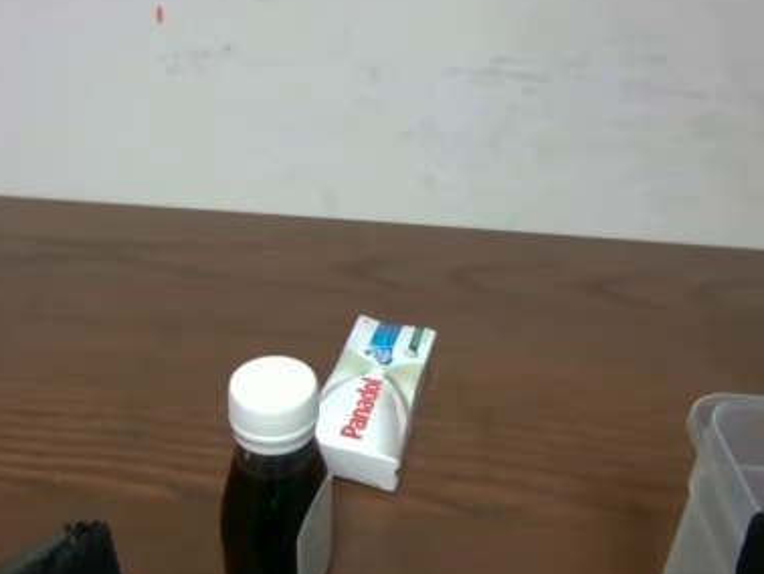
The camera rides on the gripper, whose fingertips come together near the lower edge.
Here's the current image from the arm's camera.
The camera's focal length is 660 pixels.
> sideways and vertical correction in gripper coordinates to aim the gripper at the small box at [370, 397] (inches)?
0.9 in left, then 4.7 in down
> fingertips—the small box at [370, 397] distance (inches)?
10.0 in
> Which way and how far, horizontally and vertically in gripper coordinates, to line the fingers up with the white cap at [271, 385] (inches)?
1.8 in left, then 1.7 in down
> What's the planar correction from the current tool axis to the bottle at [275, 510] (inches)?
1.8 in left, then 3.4 in down
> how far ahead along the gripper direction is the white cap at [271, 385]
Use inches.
4.6 in
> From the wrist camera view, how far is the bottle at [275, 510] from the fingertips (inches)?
5.5 in
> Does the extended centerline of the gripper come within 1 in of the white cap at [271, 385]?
nope
